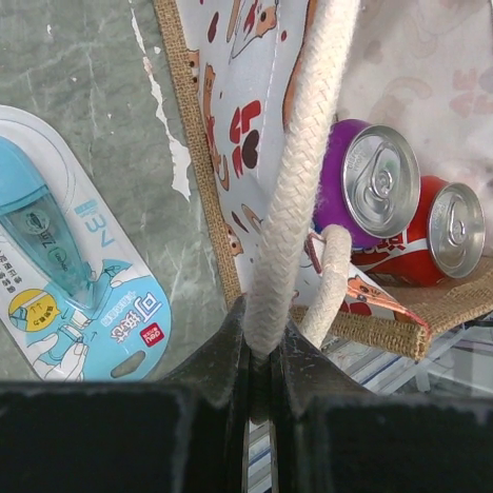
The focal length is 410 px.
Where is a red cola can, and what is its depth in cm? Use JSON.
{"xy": [439, 248], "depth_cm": 21.9}
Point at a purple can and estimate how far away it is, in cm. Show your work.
Pixel: (369, 190)
Edges: (359, 247), (380, 127)
Size in the image = sqrt((380 - 359)^2 + (247 - 127)^2) = 122 px
Physical size ≈ 5.8 cm
Distance = focal length * physical size / size in the image = 410 * 5.8 / 122 = 19.5 cm
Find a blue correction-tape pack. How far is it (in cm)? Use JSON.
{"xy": [18, 208], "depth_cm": 19.0}
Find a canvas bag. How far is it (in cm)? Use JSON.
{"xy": [476, 120], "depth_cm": 23.8}
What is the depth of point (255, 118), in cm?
16.5
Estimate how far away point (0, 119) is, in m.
0.203
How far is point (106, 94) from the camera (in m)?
0.233
